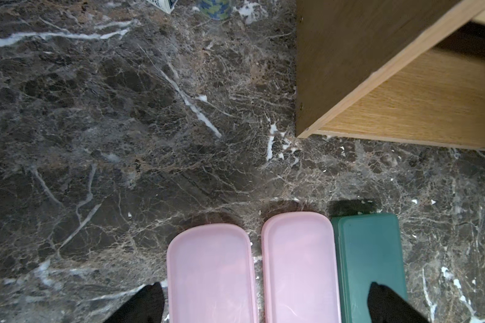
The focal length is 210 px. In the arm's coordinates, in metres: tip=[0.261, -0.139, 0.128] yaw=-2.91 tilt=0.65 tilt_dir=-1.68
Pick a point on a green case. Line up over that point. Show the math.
Green case: pixel (369, 255)
Where the gripper would land: (244, 252)
Error right in the image ≈ 0.127 m
Error up in the image ≈ -0.007 m
Image right, in the arm's axes = (cos(yaw), sin(yaw)) = (cos(-2.91), sin(-2.91)) = (-0.973, -0.230)
Image up, in the arm's axes = (-sin(yaw), cos(yaw)) = (0.230, -0.973)
Move = error right · image right + error up · image up = 0.127 · (-0.973, -0.230) + (-0.007) · (0.230, -0.973) = (-0.125, -0.022) m
Target = tip + move = (0.261, -0.139) + (-0.125, -0.022) = (0.136, -0.161) m
Length of the move = √((-0.125)² + (-0.022)²) = 0.127 m
Lined up before the move (within 0.02 m)? 0.127 ≥ 0.02, so no
